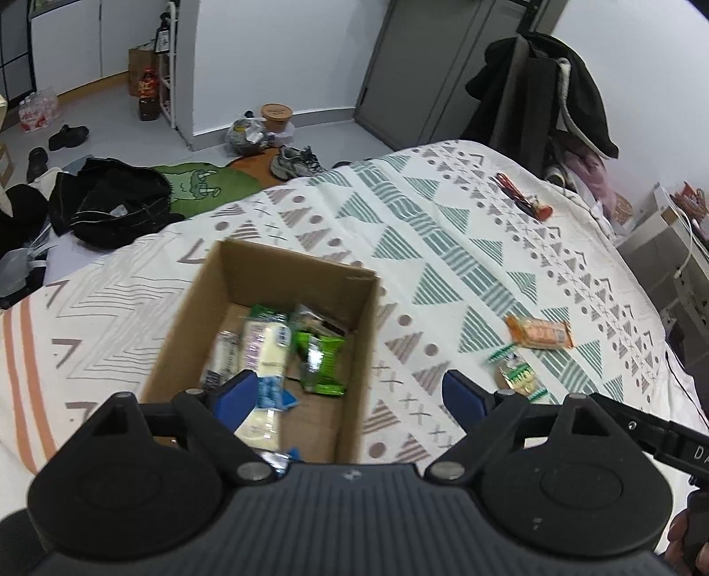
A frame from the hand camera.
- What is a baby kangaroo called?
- A joey.
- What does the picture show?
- A gripper with blue pads is over a patterned bed cover, with an open cardboard box of packets, more packets beside it, and clothes and shoes in the room behind.
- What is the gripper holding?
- The gripper isn't holding anything.
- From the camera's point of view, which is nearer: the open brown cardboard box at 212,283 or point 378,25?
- The open brown cardboard box at 212,283
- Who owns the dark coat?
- Can't tell from the photo.
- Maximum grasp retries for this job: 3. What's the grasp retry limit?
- The limit is 3 retries.
